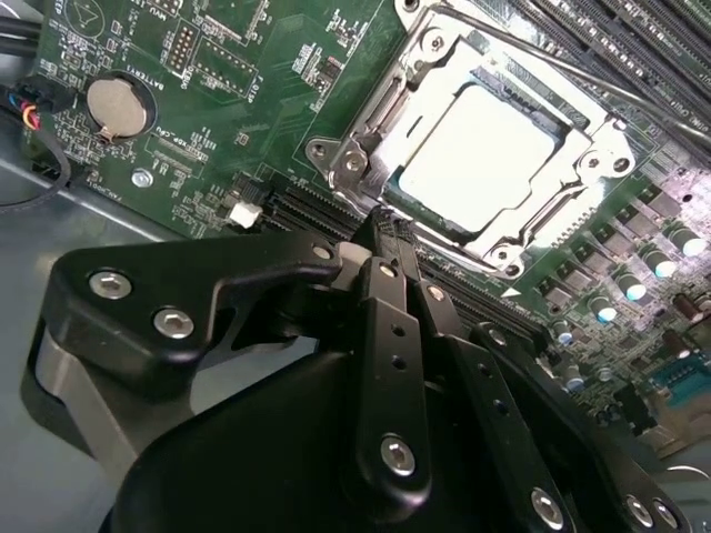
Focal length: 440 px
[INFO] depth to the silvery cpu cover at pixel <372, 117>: 14.6 cm.
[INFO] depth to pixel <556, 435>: 9.5 cm.
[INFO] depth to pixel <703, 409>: 20.1 cm.
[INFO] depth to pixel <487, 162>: 15.1 cm.
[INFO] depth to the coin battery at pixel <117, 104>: 14.8 cm.
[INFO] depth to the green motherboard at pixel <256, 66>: 14.5 cm.
